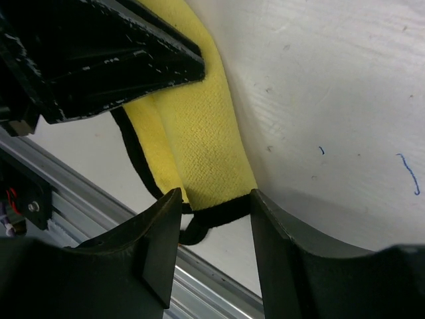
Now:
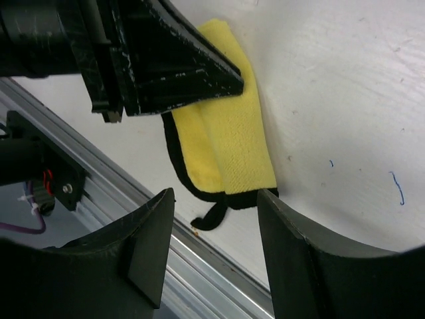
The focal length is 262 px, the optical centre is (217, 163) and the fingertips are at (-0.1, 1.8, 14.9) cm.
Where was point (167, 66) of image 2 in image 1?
[91, 51]
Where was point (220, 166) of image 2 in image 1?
[180, 174]
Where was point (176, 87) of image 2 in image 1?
[112, 78]
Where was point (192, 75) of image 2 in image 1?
[129, 60]
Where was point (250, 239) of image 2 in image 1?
[237, 247]
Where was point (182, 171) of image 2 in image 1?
[150, 181]
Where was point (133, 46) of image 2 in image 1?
[28, 25]
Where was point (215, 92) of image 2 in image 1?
[168, 79]
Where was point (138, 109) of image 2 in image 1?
[60, 113]
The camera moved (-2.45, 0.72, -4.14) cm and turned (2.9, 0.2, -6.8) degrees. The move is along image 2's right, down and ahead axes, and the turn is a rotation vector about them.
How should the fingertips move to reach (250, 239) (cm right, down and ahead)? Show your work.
Match in image 1: (237, 247)
Lens distortion: small
Without the rotation = (237, 247) rotated by (-2.9, -0.2, 6.8) degrees = (225, 264)
Shift in x = 225 - 250 = -25 px
Pixels from centre = 225 - 217 = 8 px
Depth = (focal length × move right - pixels from centre × move ahead) / shift = (262 × (-2.45) - 8 × (-4.14)) / (-25) = (-641.9 - (-33.12)) / (-25) = -608.78 / (-25) = 24.4 cm
Right of the camera = (x - centre x) × depth / focal length = (250 - 217) × 24.4 / 262 = 3.1 cm
Down from the camera = (y - centre y) × depth / focal length = (239 - 163) × 24.4 / 262 = 7.1 cm
Offset = (right, down, depth) - fingertips = (3.1, 7.1, 24.4) - (-0.1, 1.8, 14.9) = (3.2, 5.3, 9.5) cm
Would the fingertips close on that exact spot? no
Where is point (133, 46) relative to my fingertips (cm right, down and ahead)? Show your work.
Match in image 1: (28, 25)
Lens distortion: small
Without the rotation = (28, 25) rotated by (-2.9, -0.2, 6.8) degrees = (48, 21)
Shift in x = 48 - 133 = -85 px
Pixels from centre = 48 - 217 = -169 px
Depth = (focal length × move right - pixels from centre × move ahead) / shift = (262 × (-2.45) - (-169) × (-4.14)) / (-85) = (-641.9 - 699.66) / (-85) = -1341.56 / (-85) = 15.8 cm
Right of the camera = (x - centre x) × depth / focal length = (133 - 217) × 15.8 / 262 = -5.1 cm
Down from the camera = (y - centre y) × depth / focal length = (46 - 163) × 15.8 / 262 = -7.1 cm
Offset = (right, down, depth) - fingertips = (-5.1, -7.1, 15.8) - (-0.1, 1.8, 14.9) = (-5.0, -8.9, 0.9) cm
Would the fingertips close on that exact spot? no
